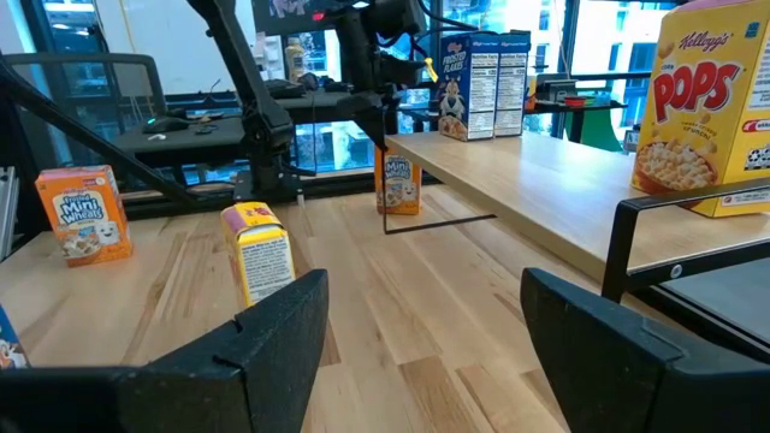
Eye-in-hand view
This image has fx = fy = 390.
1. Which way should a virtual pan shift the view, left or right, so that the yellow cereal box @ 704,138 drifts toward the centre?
right
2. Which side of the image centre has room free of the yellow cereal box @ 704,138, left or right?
left
